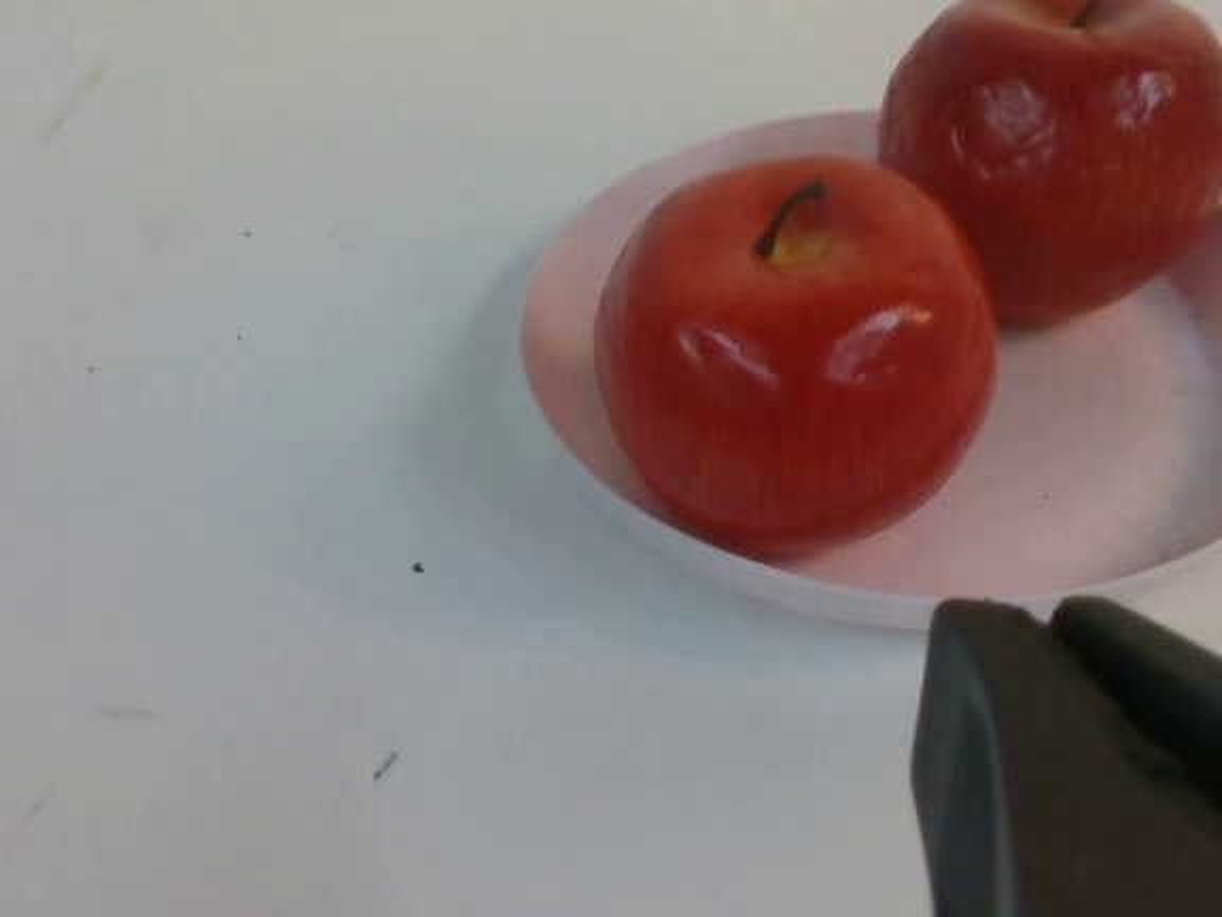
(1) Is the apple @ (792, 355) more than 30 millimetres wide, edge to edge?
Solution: yep
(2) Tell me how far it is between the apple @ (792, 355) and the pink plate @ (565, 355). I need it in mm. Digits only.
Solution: 110
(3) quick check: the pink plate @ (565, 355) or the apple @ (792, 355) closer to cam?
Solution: apple
